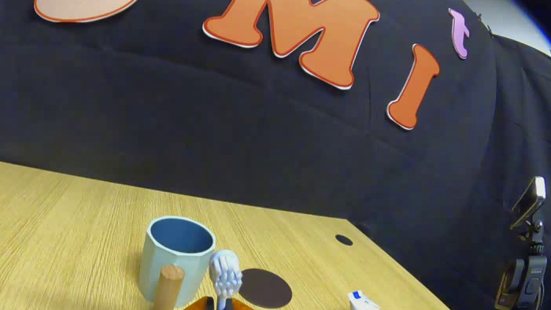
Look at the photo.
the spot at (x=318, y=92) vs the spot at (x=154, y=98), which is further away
the spot at (x=318, y=92)
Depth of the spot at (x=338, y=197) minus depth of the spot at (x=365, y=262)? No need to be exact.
7 inches
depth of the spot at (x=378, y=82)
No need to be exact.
24 inches
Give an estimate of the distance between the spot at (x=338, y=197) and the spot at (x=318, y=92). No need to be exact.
14 inches
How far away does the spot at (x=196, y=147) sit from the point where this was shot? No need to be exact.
21 inches
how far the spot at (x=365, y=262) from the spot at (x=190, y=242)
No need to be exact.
19 inches
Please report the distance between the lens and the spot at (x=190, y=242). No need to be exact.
11 inches
